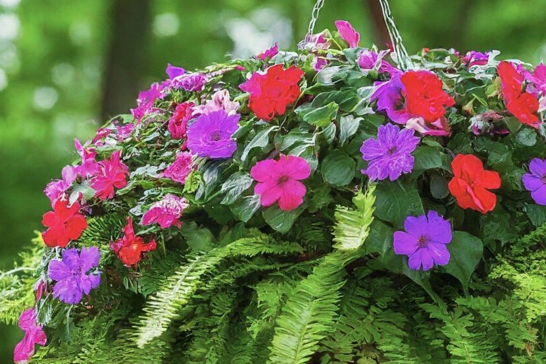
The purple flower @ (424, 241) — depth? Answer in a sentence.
The distance from the camera to the purple flower @ (424, 241) comes out to 992 mm.
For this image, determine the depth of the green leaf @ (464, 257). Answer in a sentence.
The distance between the lens and the green leaf @ (464, 257) is 1010 mm.
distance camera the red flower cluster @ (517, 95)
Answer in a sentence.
The depth of the red flower cluster @ (517, 95) is 1049 mm.
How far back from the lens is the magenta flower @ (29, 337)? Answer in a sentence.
The magenta flower @ (29, 337) is at a depth of 1122 mm.
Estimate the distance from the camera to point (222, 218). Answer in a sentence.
The depth at point (222, 218) is 1064 mm.
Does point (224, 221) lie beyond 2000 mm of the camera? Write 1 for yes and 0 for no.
0
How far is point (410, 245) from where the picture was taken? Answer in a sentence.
From the viewpoint of this photo, point (410, 245) is 989 mm away.
